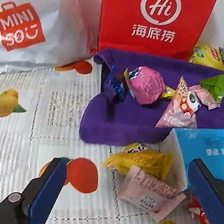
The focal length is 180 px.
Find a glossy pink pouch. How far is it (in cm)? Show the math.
Location: (145, 84)
Opposite edges: (129, 90), (163, 80)
Size in the image = √((163 - 129)² + (90 - 80)²) = 35 px
Physical size ≈ 6.1 cm
Depth = focal length × physical size / size in the image = 180 × 6.1 / 35 = 31.4 cm
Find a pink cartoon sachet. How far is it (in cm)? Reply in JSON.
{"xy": [179, 111], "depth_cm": 28.6}
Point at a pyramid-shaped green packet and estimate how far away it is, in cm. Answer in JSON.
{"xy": [217, 84], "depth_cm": 34.4}
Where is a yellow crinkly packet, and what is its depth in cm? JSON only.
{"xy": [142, 161], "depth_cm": 21.2}
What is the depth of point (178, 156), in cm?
21.9
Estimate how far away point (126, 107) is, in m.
0.32
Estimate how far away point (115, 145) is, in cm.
26.6
